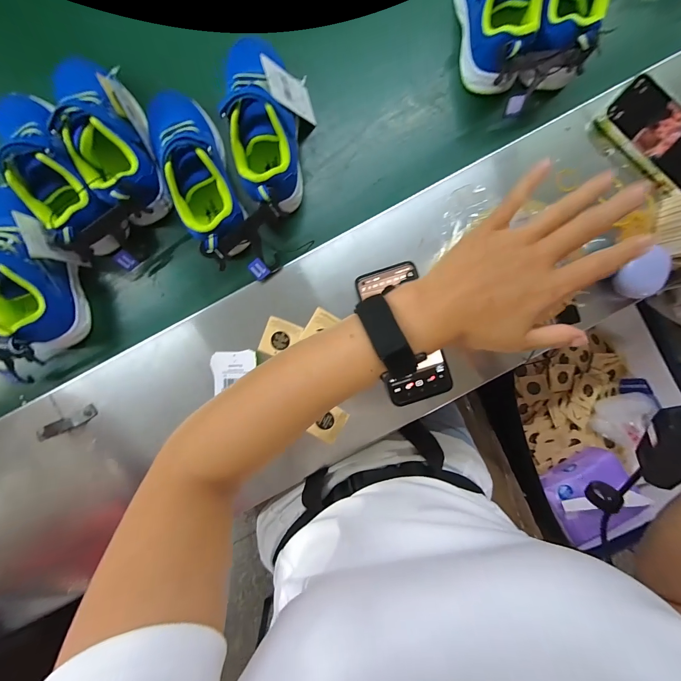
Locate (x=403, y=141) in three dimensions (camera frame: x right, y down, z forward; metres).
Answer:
(0.080, -0.254, 0.401)

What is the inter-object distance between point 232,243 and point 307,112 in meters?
0.20

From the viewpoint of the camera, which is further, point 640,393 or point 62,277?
point 640,393

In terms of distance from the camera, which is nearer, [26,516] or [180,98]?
[180,98]

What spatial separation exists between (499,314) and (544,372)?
442mm

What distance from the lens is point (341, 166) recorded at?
1.314 ft

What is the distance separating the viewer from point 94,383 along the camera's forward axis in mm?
383

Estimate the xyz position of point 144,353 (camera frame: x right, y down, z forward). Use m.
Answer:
(-0.237, 0.016, 0.380)

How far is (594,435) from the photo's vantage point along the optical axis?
57.5cm

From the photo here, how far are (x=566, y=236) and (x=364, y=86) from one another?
351 mm

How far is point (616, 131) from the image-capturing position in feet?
1.19

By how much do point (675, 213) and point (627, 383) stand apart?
369mm

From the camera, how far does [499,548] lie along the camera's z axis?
0.631 ft

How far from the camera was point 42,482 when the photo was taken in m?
0.56

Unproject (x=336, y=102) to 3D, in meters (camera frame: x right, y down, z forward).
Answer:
(-0.005, -0.309, 0.407)

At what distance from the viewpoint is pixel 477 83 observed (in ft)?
1.28

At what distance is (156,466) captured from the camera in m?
0.21

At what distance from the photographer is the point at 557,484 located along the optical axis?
0.52m

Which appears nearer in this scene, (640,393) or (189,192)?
(189,192)

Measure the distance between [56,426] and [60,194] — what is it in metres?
0.27

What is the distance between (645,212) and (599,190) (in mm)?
248
